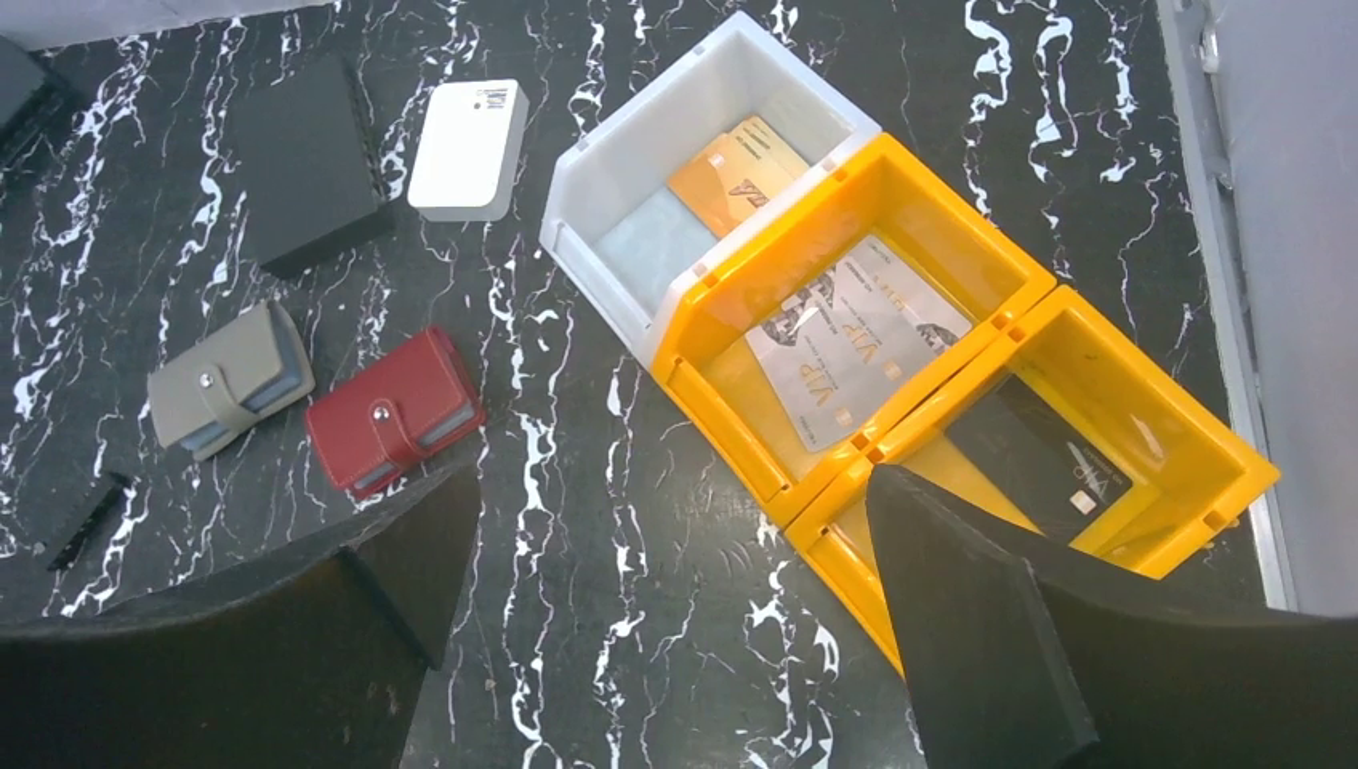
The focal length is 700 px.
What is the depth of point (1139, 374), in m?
0.31
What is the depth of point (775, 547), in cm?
40.0
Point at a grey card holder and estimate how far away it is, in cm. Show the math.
Pixel: (242, 375)
Endpoints: (155, 430), (298, 338)
Apparent size = sqrt((298 - 155)^2 + (430 - 338)^2) = 170 px
True size: about 11.3 cm
Distance = focal length * true size / apparent size = 700 * 11.3 / 170 = 46.5 cm
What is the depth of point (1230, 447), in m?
0.29
